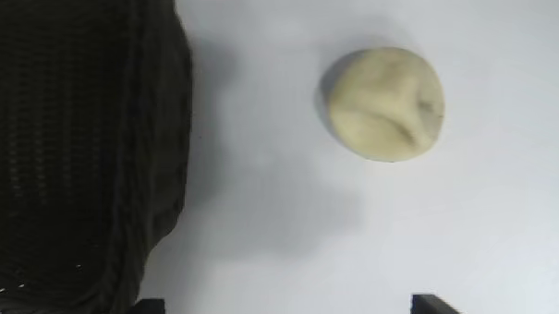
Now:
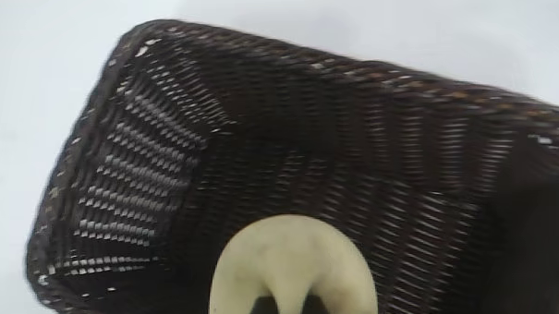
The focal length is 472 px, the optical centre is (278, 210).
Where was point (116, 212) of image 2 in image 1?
out of view
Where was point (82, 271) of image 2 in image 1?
out of view
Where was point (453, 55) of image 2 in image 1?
out of view
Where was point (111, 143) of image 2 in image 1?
out of view
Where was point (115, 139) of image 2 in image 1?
out of view
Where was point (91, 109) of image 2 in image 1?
out of view
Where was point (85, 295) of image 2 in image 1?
out of view
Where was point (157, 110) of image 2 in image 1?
out of view
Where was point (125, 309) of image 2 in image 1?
out of view
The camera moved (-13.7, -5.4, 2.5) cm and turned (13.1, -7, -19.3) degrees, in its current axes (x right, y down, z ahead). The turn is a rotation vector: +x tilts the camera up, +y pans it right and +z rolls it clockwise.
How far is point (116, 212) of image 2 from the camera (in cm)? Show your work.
In image 1: out of view, so can't triangulate
Depth by eye ≈ 33.2 cm
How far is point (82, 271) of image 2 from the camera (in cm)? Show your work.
In image 1: out of view, so can't triangulate
Depth by eye ≈ 30.7 cm
